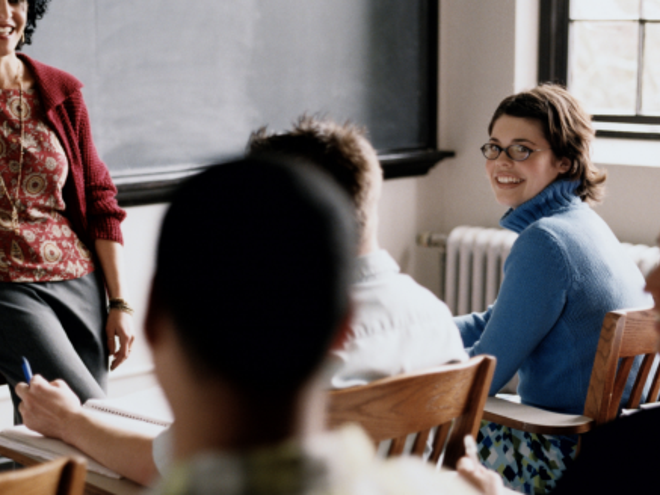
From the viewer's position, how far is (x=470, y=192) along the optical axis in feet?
14.3

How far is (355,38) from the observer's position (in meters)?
4.08

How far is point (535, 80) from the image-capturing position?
13.9 feet

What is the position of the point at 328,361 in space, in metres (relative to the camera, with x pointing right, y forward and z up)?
(0.00, 0.72, -0.08)

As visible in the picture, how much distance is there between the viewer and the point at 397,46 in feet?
13.8

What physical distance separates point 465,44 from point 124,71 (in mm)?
1536

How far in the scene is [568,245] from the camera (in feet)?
6.79

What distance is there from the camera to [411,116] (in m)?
4.30

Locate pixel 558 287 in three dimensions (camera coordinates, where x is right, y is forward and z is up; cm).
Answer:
(44, 205, -8)

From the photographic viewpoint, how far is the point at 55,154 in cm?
228

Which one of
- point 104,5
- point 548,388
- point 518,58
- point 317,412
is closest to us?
point 317,412

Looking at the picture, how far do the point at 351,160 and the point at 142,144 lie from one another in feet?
7.17

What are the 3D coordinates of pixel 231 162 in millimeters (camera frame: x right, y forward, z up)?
(-67, 706, 58)

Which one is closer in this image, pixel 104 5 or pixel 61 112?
pixel 61 112

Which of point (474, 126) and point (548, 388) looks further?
point (474, 126)

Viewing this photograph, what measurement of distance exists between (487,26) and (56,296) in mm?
2516

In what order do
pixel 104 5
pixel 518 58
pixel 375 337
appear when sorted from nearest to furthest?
pixel 375 337 → pixel 104 5 → pixel 518 58

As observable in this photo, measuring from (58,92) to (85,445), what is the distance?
1043 millimetres

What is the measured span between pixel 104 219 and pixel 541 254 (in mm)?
980

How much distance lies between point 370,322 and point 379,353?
0.16ft

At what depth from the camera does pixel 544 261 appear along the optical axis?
2.06 m

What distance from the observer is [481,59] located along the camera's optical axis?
4257 mm
